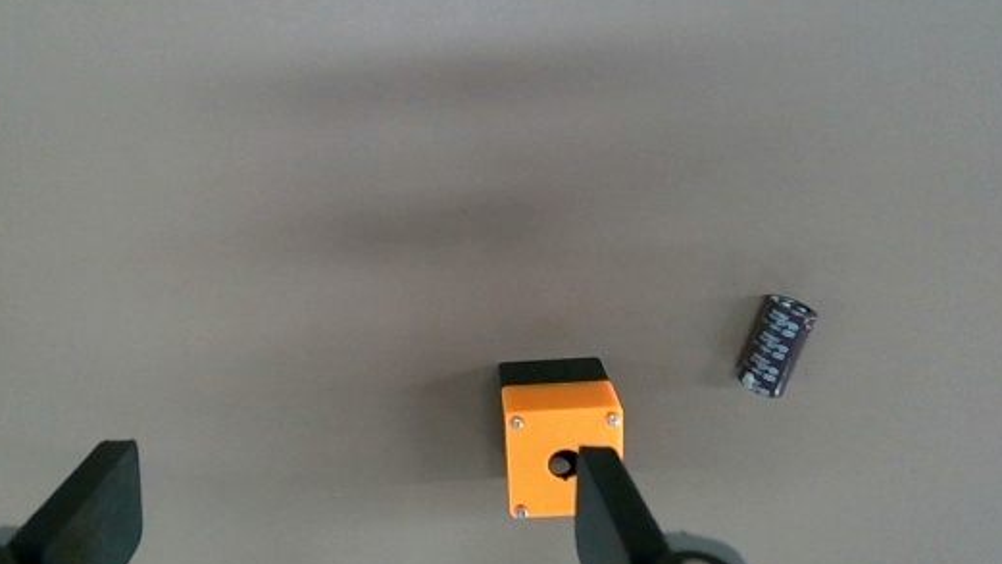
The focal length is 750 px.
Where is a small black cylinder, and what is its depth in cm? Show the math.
Position in the image: (776, 345)
Edges: (750, 391), (794, 299)
Size in the image = √((794 - 750)² + (391 - 299)²) = 102 px
Actual size ≈ 6.7 cm
Depth = focal length · actual size / size in the image = 750 · 6.7 / 102 = 49.3 cm
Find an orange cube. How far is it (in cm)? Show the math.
Position in the image: (562, 443)
Edges: (558, 360), (569, 516)
Size in the image = √((569 - 558)² + (516 - 360)²) = 156 px
Actual size ≈ 9.8 cm
Depth = focal length · actual size / size in the image = 750 · 9.8 / 156 = 47.1 cm
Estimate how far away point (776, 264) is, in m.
0.49
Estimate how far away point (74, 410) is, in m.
0.54
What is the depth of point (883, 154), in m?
0.46
